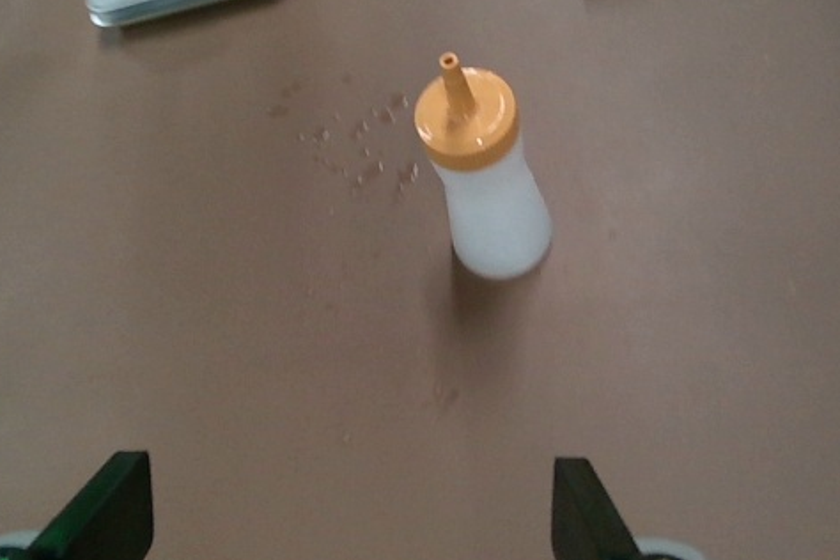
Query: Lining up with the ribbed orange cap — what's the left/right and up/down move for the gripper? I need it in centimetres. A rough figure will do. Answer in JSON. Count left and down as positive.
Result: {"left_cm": -4, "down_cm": -9}
